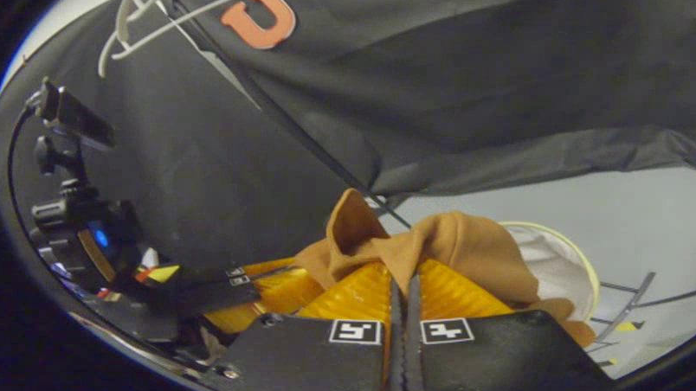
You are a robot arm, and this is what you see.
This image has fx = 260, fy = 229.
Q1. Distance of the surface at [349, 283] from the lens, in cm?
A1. roughly 11.7 centimeters

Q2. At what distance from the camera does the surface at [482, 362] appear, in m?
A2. roughly 0.049 meters

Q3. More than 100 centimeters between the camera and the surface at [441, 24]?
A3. nope

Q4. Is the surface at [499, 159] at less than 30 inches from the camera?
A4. nope

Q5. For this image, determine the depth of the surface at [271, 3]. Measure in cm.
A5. roughly 62.1 centimeters

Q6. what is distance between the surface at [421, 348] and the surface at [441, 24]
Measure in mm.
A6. roughly 833 millimeters

